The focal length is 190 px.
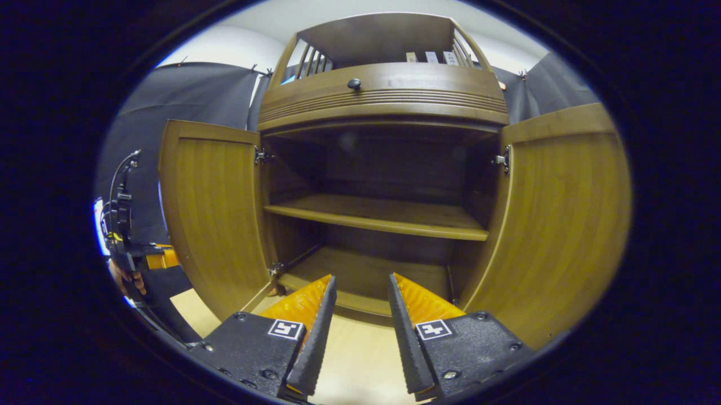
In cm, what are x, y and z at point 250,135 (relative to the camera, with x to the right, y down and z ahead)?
(-26.8, -19.5, 34.7)

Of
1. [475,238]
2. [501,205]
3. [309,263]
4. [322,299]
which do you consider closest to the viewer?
[322,299]

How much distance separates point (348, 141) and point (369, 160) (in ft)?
0.358

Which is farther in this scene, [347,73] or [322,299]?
[347,73]

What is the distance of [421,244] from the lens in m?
0.657

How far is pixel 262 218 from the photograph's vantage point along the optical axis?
17.25 inches

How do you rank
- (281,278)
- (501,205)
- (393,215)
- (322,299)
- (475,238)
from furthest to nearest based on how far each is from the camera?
(281,278)
(393,215)
(475,238)
(501,205)
(322,299)

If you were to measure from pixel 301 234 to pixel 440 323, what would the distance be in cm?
62.1

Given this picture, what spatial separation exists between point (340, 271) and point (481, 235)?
474mm

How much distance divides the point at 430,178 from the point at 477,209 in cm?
21.2

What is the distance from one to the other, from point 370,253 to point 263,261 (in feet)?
1.404

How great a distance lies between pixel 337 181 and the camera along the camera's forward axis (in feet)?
2.114

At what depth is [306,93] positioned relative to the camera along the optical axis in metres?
0.308

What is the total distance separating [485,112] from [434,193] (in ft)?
1.206

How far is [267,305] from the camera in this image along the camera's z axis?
0.488 metres

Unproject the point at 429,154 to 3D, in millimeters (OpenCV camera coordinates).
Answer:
(218, -191, 531)

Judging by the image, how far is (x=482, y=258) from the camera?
0.290 meters

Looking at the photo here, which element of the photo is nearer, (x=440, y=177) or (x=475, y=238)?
(x=475, y=238)

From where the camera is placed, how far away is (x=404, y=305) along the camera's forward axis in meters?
0.095

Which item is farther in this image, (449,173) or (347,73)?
(449,173)

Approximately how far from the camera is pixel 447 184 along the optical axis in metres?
0.533

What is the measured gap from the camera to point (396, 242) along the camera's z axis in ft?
2.244

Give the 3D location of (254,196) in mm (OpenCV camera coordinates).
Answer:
(-268, -29, 400)
